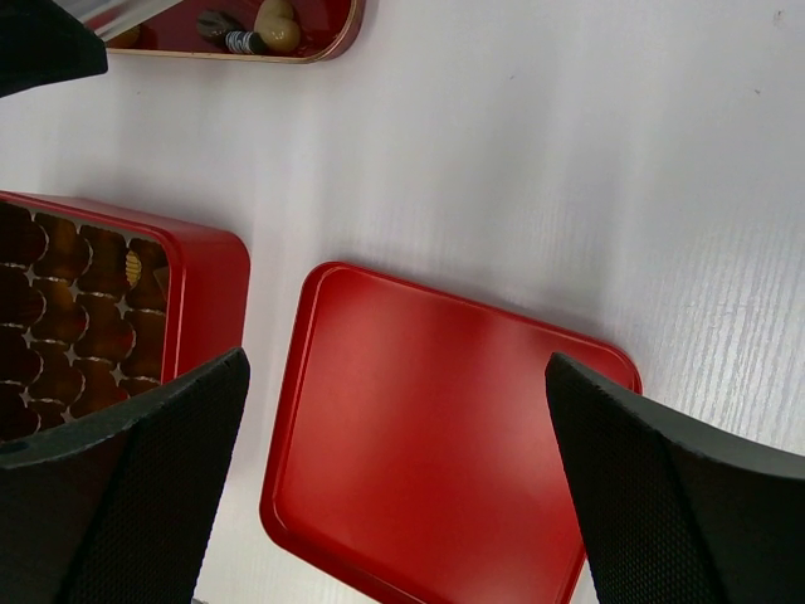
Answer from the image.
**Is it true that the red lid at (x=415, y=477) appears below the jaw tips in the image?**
yes

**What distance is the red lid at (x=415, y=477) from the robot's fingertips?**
153 mm

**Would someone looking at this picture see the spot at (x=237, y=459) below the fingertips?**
yes

